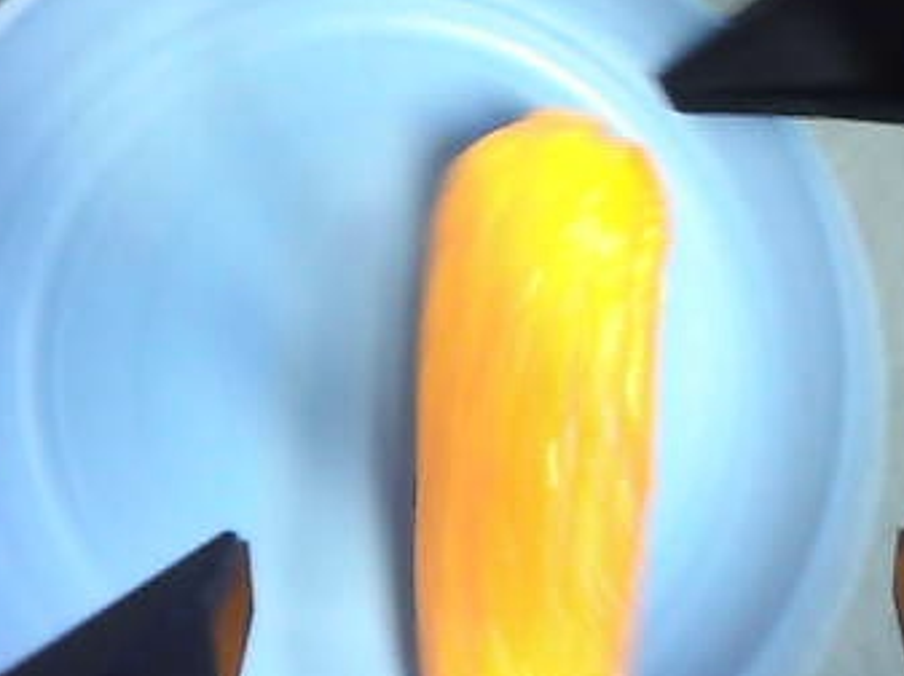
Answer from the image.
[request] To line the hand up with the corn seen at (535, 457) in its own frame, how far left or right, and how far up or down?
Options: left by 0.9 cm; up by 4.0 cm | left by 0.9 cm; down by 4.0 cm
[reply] left by 0.9 cm; down by 4.0 cm
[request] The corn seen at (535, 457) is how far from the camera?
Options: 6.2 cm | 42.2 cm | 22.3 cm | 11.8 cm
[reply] 22.3 cm
